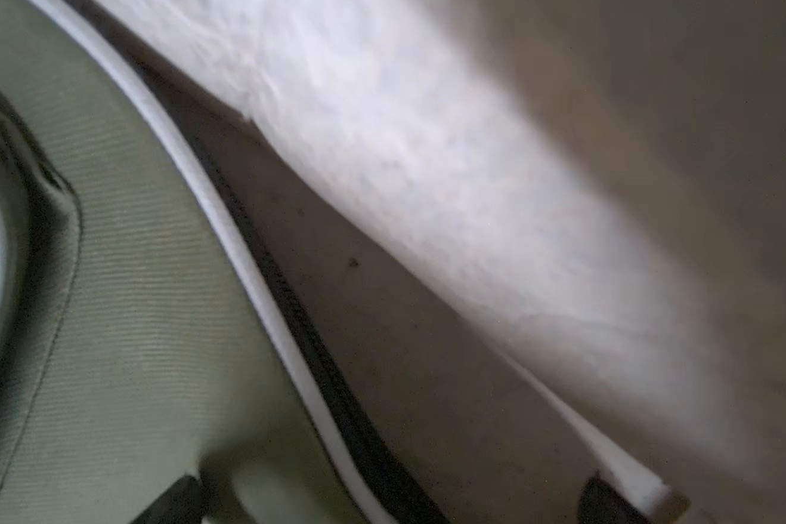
the olive case at (106, 307) z distance from camera (centimeters):
9.8
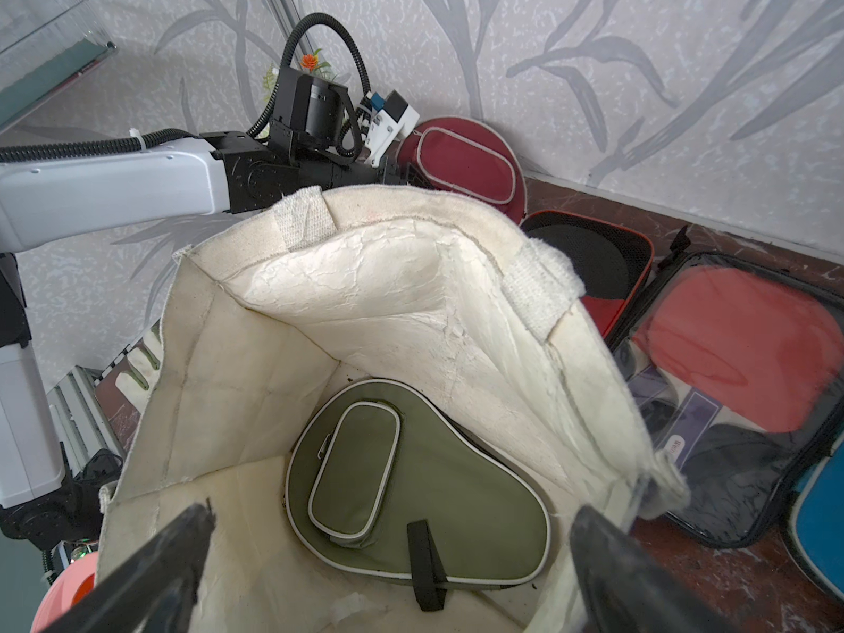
the open canvas bag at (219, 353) z distance from camera (centimeters):
29.1
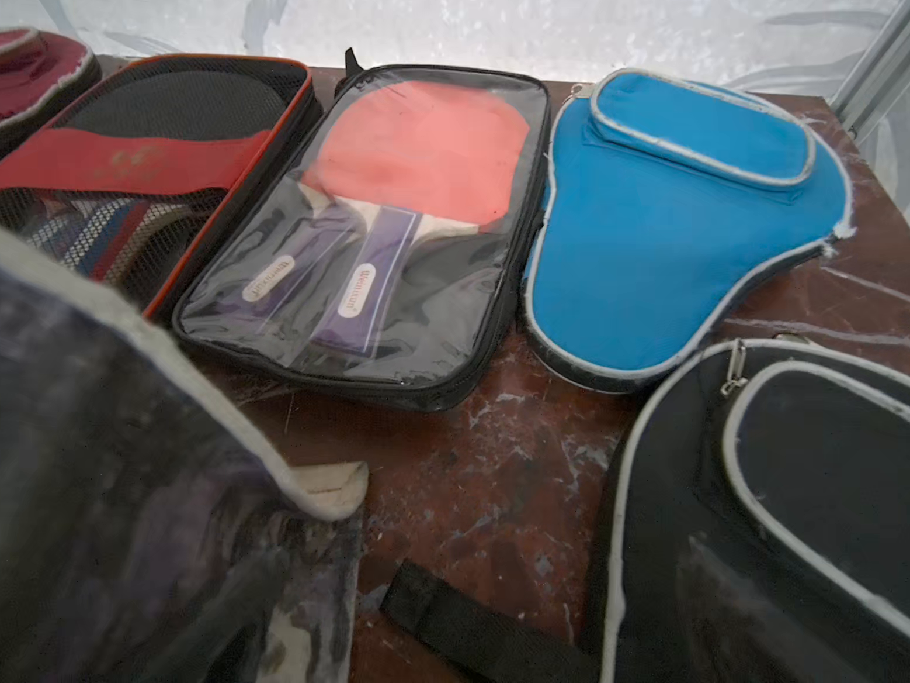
the black case at (834, 499) z distance from camera (centimeters):
14.1
